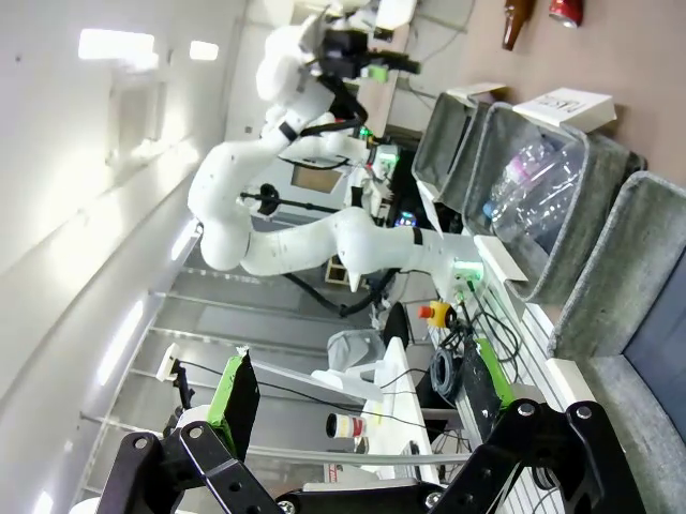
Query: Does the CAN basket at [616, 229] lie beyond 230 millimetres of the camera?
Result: Yes.
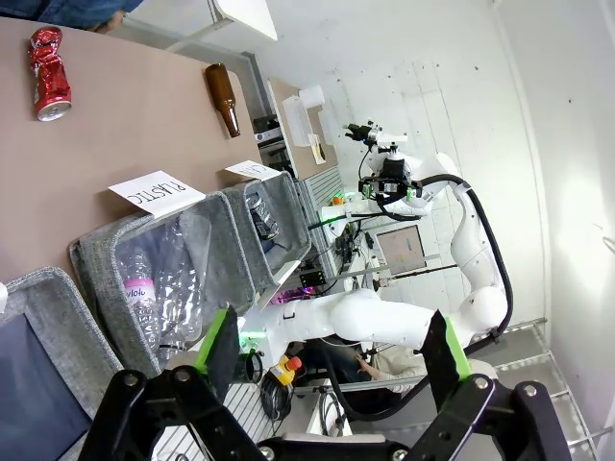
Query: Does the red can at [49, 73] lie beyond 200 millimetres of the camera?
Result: Yes.
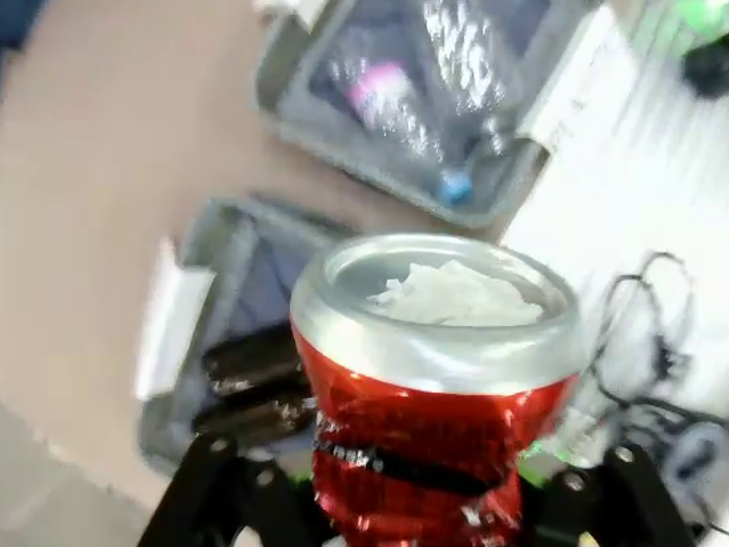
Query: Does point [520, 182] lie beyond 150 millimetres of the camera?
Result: Yes.
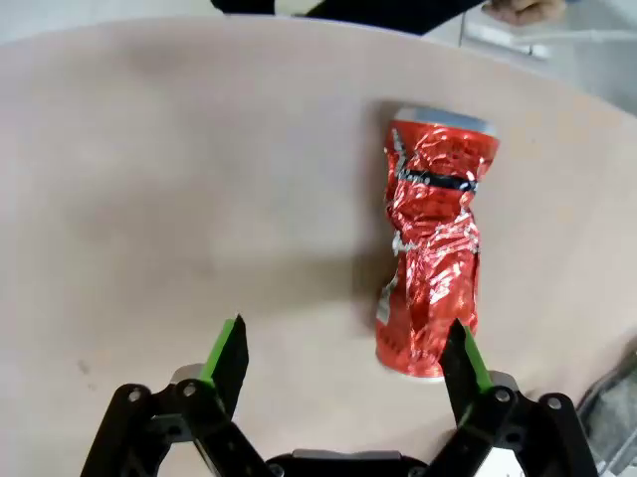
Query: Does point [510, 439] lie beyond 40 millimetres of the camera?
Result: Yes.
